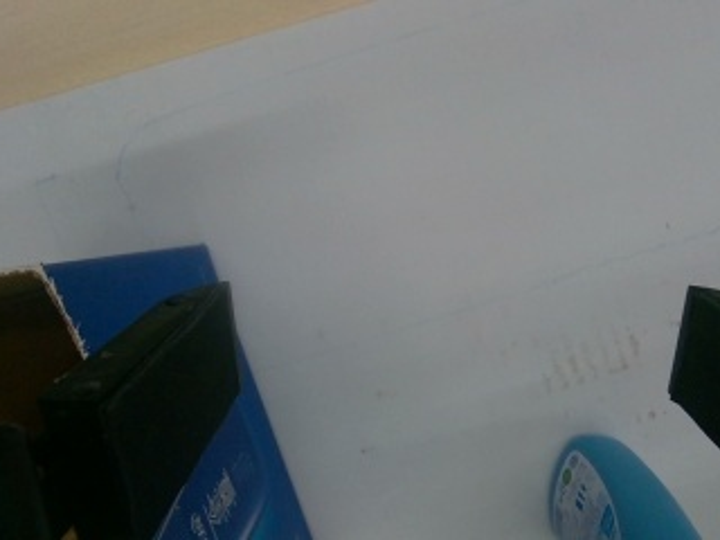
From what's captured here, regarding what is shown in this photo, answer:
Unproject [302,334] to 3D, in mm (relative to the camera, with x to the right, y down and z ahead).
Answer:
(-37, 43, 330)

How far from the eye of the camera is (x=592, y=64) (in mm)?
306

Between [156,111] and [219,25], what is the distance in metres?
0.067

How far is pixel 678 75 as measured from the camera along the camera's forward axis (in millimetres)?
304

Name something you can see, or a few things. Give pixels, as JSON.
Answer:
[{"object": "bottle", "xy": [617, 496]}]

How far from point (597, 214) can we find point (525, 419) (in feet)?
0.490

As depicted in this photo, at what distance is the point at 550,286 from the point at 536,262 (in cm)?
2.0

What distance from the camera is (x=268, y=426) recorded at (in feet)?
1.085

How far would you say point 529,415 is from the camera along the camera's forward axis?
1.086 ft

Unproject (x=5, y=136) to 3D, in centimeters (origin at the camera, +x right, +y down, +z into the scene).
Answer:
(-22.3, -8.5, 32.9)

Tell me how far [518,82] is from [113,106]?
25.9cm

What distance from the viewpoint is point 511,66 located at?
0.308 m

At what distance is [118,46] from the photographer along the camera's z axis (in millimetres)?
321

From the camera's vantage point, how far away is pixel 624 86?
1.005 feet

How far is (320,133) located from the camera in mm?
318
